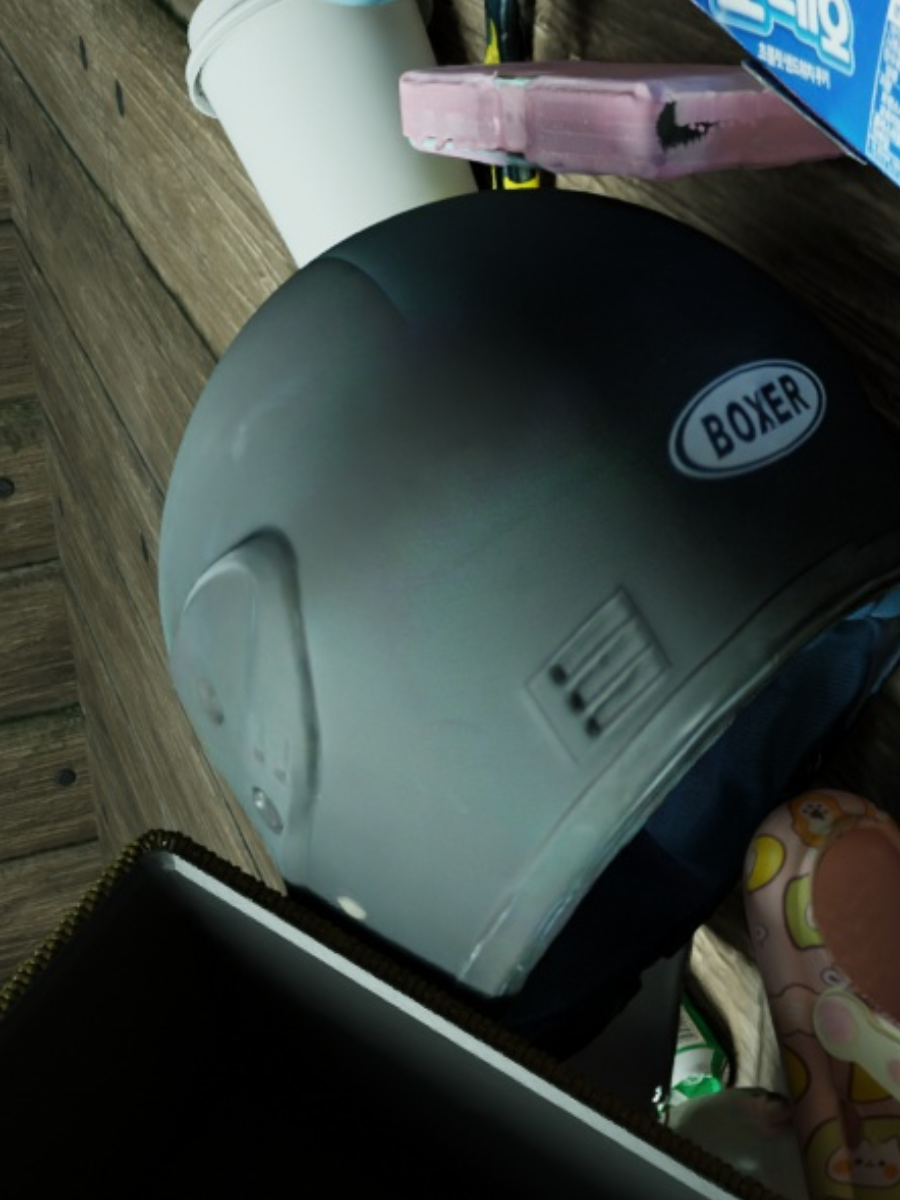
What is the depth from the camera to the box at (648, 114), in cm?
68.9
